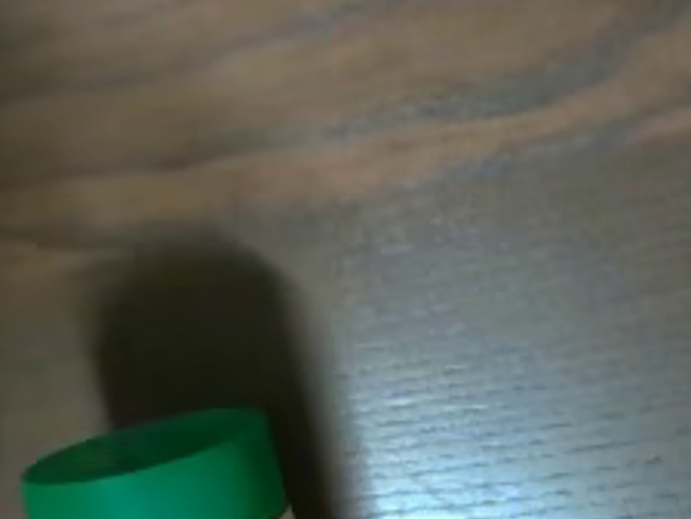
Is the distance from the camera to the point at (x=93, y=191) greater than the distance to the point at (x=69, y=508)? Write 1 for yes and 0 for no.
=> 1
Depth to the point at (x=526, y=437), please. A rough figure will do.
=> 263 millimeters
What distance is the point at (x=495, y=158) from the camera at? A rough figure will do.
=> 257 millimeters
Determine whether the point at (x=19, y=210) is positioned at a distance of less than 600 millimeters from the camera. Write 1 for yes and 0 for no.
=> 1
what is distance of the point at (x=290, y=139) to the camera
A rough figure will do.
=> 271 millimeters
